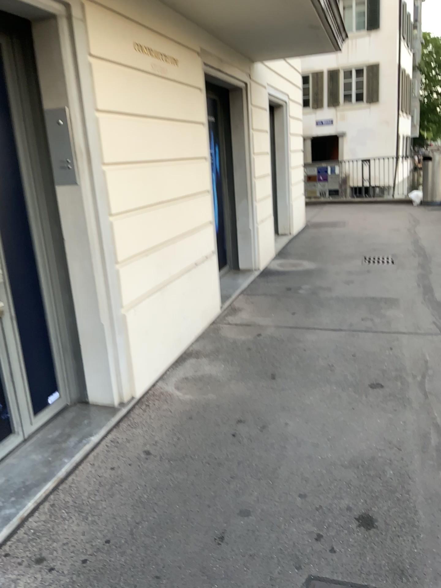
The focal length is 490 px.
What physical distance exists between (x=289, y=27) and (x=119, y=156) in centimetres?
235

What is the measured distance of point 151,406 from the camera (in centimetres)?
292

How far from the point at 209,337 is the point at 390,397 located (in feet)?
5.16

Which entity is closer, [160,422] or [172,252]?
[160,422]

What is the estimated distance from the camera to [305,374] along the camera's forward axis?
321 cm

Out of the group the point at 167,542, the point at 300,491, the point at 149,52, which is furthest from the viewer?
the point at 149,52

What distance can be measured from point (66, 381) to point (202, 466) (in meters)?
1.04

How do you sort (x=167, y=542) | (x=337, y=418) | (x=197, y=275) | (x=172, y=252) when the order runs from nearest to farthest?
(x=167, y=542)
(x=337, y=418)
(x=172, y=252)
(x=197, y=275)

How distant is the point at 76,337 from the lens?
114 inches

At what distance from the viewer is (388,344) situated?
3.58 m

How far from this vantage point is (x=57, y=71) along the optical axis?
247 cm

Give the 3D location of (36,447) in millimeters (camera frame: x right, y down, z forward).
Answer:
(-942, 794, 2514)

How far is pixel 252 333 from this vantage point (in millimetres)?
4004

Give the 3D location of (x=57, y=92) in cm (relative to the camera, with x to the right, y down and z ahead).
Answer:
(-84, -102, 251)

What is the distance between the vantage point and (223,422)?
270 cm

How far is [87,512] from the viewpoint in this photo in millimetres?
2072

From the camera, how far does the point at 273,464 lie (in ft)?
7.62

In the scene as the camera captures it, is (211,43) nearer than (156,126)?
No

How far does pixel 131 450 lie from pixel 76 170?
1471 millimetres

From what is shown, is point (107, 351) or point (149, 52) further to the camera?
point (149, 52)

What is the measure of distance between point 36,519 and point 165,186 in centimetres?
222

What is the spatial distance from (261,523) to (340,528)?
0.99 feet

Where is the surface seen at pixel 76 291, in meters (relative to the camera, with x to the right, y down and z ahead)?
(-0.82, 0.00, 2.78)
